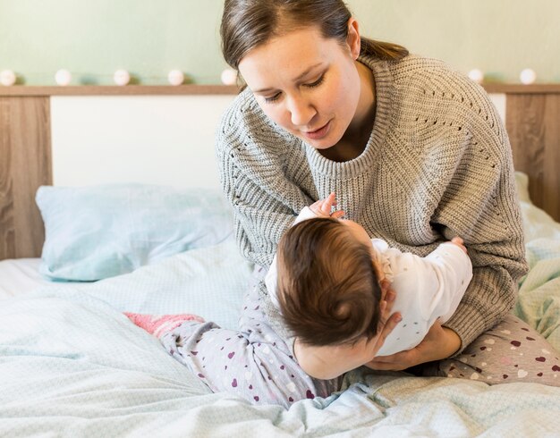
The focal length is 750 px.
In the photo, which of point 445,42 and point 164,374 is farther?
point 445,42

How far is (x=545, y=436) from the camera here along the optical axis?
3.45ft

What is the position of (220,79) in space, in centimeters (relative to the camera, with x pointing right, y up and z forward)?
(-21, 50, 270)

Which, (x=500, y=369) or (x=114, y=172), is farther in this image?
(x=114, y=172)

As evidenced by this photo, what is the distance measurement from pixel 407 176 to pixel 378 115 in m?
0.13

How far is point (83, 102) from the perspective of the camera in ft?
8.47

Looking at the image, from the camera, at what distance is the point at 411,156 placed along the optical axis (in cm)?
144

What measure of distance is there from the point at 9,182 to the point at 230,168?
1.33 metres

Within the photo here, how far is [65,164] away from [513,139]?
160 cm

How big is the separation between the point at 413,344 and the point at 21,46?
192cm

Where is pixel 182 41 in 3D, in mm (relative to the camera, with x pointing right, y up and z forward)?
(-347, 630, 2658)

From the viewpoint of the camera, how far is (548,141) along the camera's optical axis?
108 inches

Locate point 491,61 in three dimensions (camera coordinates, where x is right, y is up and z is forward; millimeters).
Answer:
(774, 578, 2744)

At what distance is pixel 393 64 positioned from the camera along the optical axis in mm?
1471

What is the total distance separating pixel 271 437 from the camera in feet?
3.55

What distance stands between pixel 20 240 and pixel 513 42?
6.25 feet

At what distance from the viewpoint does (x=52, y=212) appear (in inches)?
94.4

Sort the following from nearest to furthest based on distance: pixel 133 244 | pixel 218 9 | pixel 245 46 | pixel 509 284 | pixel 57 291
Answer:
1. pixel 245 46
2. pixel 509 284
3. pixel 57 291
4. pixel 133 244
5. pixel 218 9

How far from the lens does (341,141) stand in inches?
59.2

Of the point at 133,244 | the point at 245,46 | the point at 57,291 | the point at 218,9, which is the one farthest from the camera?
the point at 218,9

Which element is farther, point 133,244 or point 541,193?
point 541,193

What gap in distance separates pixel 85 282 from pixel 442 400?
1.34 meters

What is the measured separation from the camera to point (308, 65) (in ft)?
3.88
